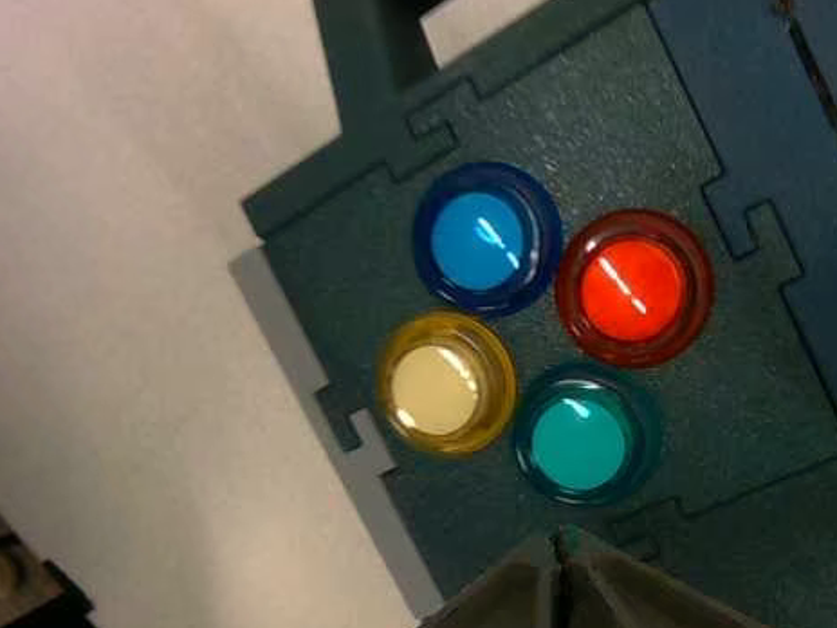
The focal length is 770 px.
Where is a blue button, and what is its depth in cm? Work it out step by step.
Location: (475, 231)
Edge pixels: (478, 193), (478, 289)
Span in the image = 289 − 193 = 96 px
Real span ≈ 1.9 cm
Distance = focal length × real span ÷ span in the image = 770 × 1.9 ÷ 96 = 15.2 cm
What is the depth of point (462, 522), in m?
0.183
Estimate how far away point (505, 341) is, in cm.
17.2
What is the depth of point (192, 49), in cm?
26.5
